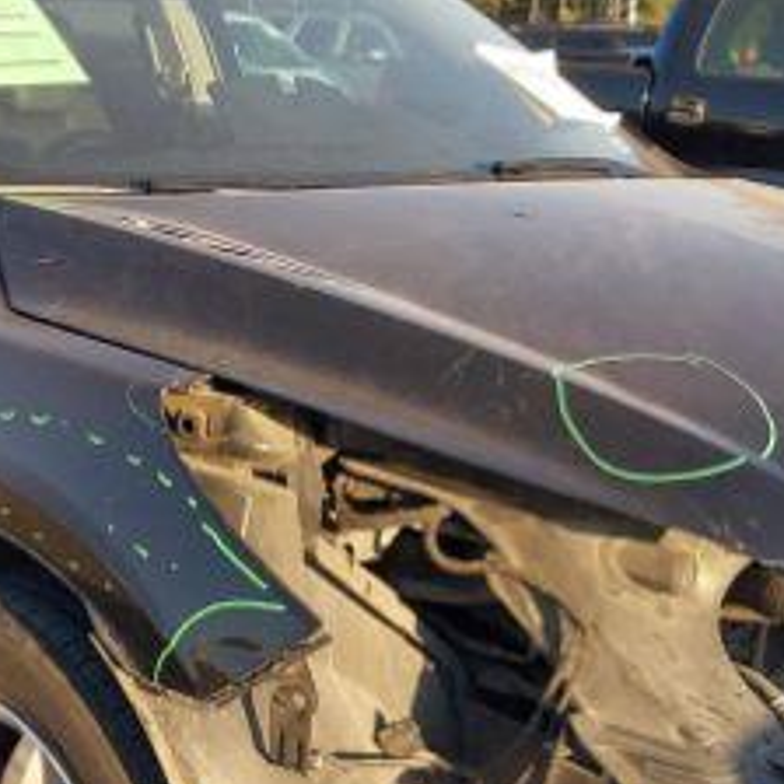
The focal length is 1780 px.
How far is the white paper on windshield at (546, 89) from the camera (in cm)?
357.0
